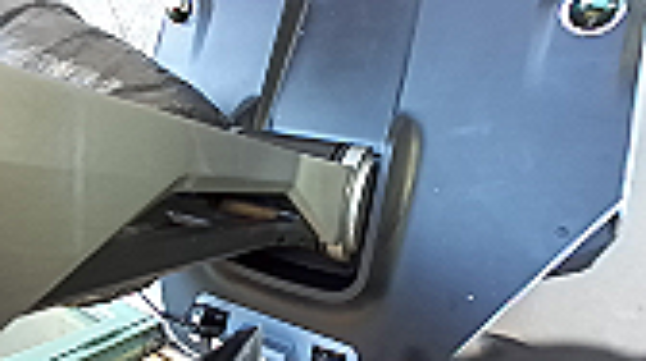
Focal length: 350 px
Q: How far does the surface at (513, 55) lie from the point of view of this shot?
A: approximately 14.8 in
Q: Figure out whether the surface at (140, 132) or the surface at (78, 140) is nearer the camera.
A: the surface at (78, 140)
Q: How much farther than the surface at (24, 86) is the surface at (351, 28) from the camera?
A: approximately 15.7 in
Q: in the picture how much farther away the surface at (251, 301) is than the surface at (478, 320)
A: approximately 3.4 in
Q: Between the surface at (478, 320) and the surface at (24, 86), what's the distance?
A: approximately 15.1 in
